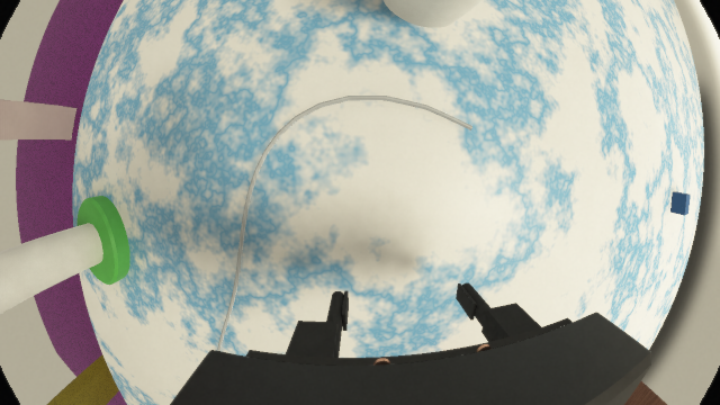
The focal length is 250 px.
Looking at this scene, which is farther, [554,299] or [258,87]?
[554,299]

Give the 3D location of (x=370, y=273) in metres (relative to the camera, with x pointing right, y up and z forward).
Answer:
(0.007, -0.048, 0.160)

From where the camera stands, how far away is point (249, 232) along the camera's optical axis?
0.156 meters

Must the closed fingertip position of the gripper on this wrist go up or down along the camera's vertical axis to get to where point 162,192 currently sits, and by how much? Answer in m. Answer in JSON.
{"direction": "up", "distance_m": 0.059}

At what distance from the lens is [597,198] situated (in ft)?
0.508

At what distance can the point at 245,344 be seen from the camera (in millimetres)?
170

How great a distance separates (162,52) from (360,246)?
23.2 cm

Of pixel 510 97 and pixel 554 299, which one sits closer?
pixel 510 97

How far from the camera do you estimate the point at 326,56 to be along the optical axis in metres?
0.140

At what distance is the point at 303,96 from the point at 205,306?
0.596ft

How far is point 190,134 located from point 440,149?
6.91 inches

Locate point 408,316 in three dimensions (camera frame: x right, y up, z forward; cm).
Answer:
(3.6, -8.4, 16.6)

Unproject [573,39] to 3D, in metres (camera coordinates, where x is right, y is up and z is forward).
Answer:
(0.203, 0.155, 0.133)

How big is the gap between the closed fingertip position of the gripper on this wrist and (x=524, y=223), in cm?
11.0

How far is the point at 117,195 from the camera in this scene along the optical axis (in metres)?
0.150

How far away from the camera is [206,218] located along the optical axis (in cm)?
15.4

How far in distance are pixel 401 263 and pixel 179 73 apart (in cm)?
22.2

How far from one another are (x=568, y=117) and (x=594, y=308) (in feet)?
0.724

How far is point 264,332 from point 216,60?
0.696ft

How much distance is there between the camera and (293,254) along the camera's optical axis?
0.518 ft

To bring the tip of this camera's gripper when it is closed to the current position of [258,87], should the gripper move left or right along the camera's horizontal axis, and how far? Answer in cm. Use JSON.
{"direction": "left", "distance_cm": 9.2}

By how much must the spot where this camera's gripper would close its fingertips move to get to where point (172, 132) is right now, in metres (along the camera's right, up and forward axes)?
(-0.168, 0.105, 0.017)

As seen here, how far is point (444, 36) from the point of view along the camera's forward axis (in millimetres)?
137

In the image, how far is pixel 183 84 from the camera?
13.9 cm
